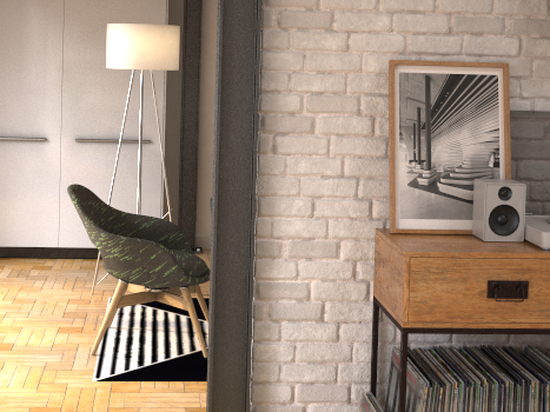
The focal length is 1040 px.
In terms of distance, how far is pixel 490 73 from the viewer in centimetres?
355

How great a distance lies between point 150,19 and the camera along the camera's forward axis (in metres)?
7.50

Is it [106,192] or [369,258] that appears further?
[106,192]

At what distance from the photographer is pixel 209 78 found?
26.9ft

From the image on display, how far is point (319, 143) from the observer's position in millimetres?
3562

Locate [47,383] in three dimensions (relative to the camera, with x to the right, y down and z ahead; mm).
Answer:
(-1052, 813, 4909)

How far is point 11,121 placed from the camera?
7.50 metres

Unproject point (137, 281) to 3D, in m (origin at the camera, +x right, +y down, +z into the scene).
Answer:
(-0.70, 0.38, 5.35)

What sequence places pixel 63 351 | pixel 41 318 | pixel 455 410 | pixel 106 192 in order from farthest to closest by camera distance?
pixel 106 192 → pixel 41 318 → pixel 63 351 → pixel 455 410

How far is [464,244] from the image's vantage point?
131 inches

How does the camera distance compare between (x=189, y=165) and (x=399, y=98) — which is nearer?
(x=399, y=98)

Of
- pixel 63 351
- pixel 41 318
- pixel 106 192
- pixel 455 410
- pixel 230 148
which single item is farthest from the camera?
pixel 106 192

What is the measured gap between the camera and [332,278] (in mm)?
3634

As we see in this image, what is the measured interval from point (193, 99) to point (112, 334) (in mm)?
2815

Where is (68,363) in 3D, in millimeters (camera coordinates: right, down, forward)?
(-1017, 769, 5226)

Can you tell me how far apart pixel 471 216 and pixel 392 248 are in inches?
14.1

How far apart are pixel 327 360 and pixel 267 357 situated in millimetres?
209

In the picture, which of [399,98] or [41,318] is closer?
[399,98]

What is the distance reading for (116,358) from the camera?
533 cm

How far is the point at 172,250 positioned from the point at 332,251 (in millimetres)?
2282

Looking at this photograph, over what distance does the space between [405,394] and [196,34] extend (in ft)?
17.3

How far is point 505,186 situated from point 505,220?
0.11m

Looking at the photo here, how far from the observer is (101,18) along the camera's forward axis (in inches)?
294
